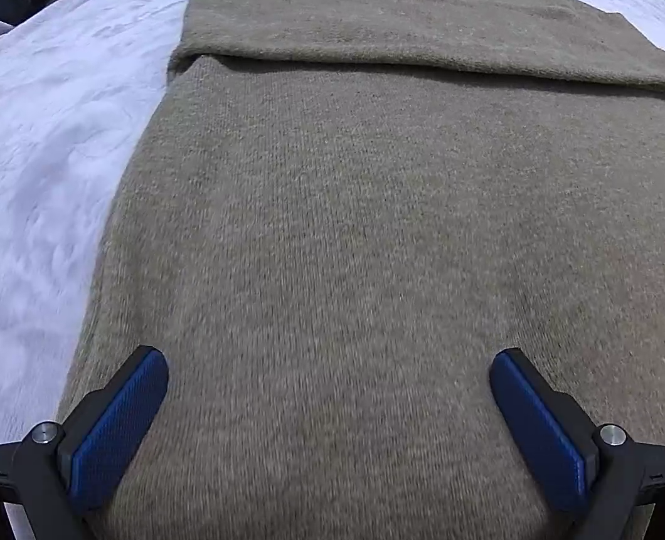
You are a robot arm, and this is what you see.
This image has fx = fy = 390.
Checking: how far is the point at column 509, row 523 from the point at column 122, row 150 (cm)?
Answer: Approximately 19.8 centimeters.
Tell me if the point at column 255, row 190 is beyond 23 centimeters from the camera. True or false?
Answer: False.
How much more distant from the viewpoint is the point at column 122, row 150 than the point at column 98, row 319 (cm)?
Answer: Approximately 5.1 centimeters.
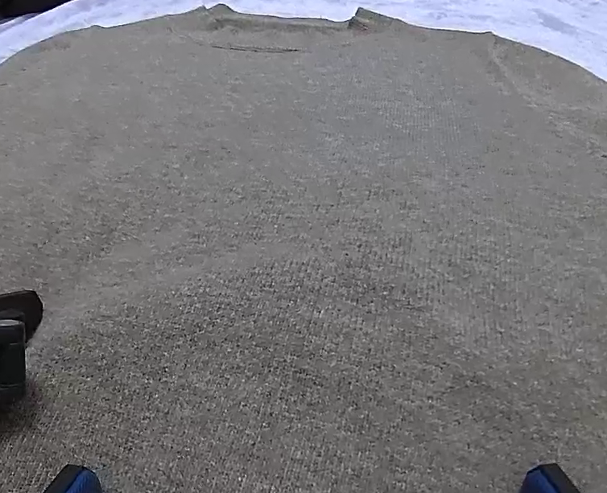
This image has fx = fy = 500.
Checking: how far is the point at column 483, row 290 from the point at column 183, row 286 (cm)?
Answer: Approximately 8.5 centimeters.
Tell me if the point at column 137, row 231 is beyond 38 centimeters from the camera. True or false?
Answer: False.
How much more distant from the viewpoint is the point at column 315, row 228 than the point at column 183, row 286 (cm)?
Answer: Approximately 2.3 centimeters.
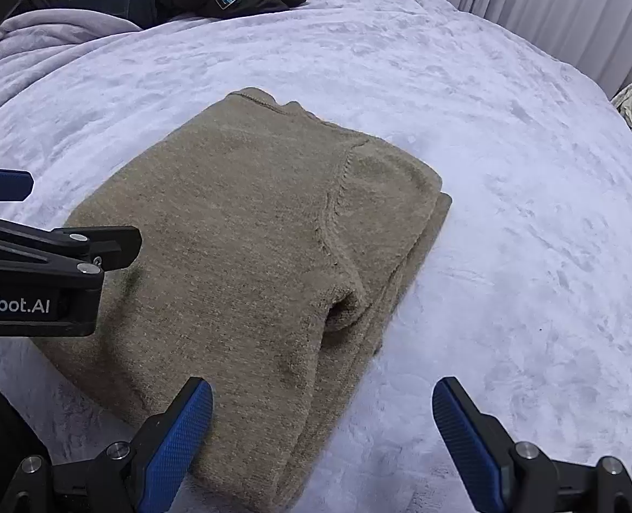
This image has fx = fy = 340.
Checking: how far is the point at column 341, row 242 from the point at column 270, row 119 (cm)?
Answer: Approximately 18.0 centimeters.
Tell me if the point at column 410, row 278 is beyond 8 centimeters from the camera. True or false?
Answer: True.
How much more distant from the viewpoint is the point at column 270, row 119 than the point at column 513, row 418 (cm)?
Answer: Approximately 14.0 centimeters.
